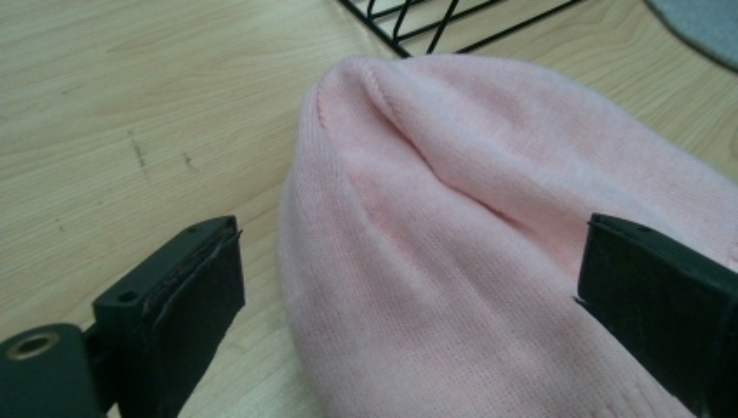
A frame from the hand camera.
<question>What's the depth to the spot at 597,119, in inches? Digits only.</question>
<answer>7.2</answer>
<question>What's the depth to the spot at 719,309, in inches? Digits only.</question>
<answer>2.4</answer>
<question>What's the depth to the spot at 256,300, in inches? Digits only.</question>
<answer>6.1</answer>
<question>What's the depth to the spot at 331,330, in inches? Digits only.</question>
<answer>5.1</answer>
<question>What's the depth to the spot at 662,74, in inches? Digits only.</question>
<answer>9.0</answer>
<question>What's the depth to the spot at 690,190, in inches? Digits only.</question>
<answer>6.8</answer>
